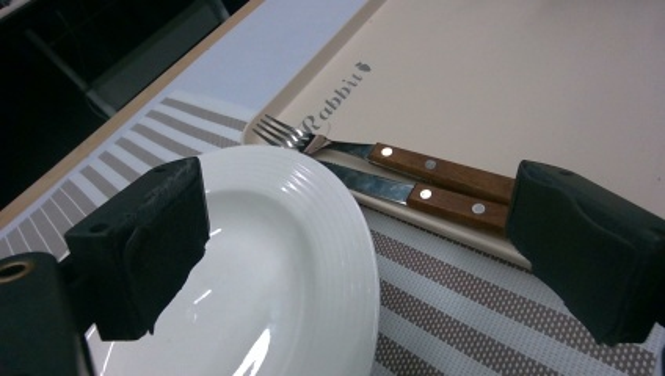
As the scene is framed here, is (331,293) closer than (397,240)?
Yes

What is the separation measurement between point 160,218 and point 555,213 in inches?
3.52

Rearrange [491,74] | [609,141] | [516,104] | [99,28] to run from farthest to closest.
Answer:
[99,28] > [491,74] > [516,104] > [609,141]

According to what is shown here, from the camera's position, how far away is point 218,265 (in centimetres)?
20.9

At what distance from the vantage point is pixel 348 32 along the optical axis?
333 millimetres

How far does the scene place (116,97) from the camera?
1.53m

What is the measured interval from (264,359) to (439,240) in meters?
0.10

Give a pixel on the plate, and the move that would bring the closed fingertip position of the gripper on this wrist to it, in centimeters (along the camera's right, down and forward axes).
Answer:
(289,267), offset (-3.3, 4.1, 7.3)

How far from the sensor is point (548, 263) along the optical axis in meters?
0.08

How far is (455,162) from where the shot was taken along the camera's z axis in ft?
0.65

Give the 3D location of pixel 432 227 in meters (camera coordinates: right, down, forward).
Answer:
(0.051, 0.020, 0.173)

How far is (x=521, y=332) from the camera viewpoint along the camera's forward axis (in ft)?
0.45

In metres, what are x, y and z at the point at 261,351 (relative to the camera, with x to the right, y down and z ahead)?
(-0.035, 0.081, 0.167)

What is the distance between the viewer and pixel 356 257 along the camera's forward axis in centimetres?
14.8

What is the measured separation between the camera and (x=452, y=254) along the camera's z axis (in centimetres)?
16.8

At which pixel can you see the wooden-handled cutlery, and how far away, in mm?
(439, 179), 180 mm

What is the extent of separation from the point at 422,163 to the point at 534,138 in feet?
0.21

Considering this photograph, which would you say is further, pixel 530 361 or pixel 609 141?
pixel 609 141

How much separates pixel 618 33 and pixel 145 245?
0.950ft
